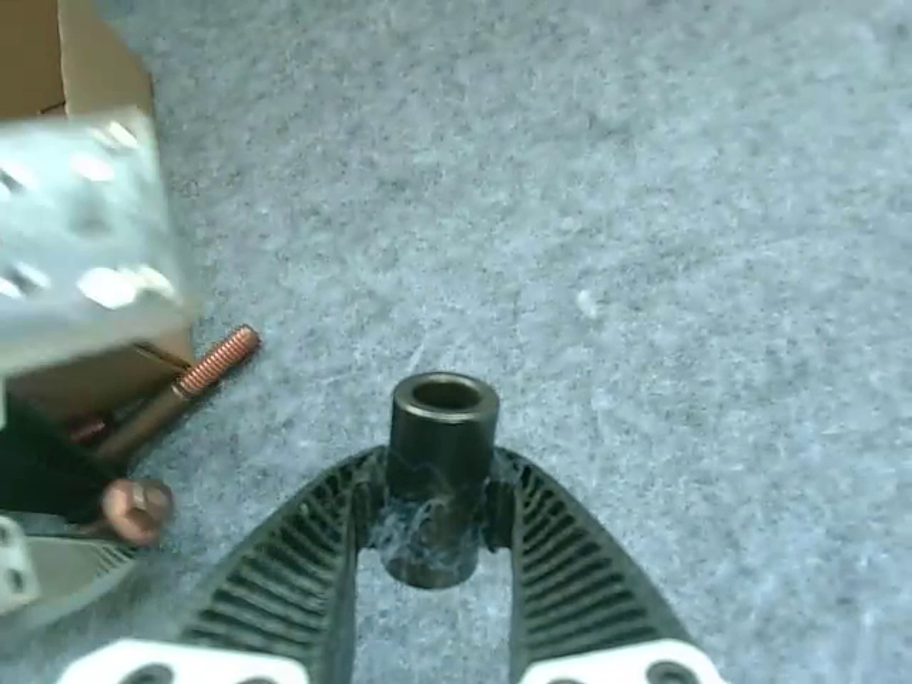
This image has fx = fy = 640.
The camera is 18.0 centimetres above the work surface.
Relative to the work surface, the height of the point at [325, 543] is 8.7 centimetres.
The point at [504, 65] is 0.0 centimetres above the work surface.
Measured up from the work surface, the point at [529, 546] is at 7.9 centimetres.
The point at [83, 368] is 3.0 centimetres above the work surface.
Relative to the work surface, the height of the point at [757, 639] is 0.0 centimetres.
